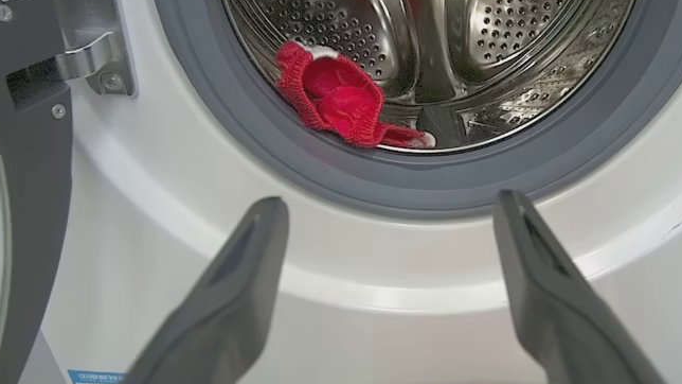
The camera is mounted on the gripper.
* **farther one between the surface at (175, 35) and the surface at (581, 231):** The surface at (581, 231).
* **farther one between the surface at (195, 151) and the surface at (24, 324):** The surface at (195, 151).
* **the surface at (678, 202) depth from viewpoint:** 13 inches.
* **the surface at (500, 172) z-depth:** 14 inches.
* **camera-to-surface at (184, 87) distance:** 12 inches.
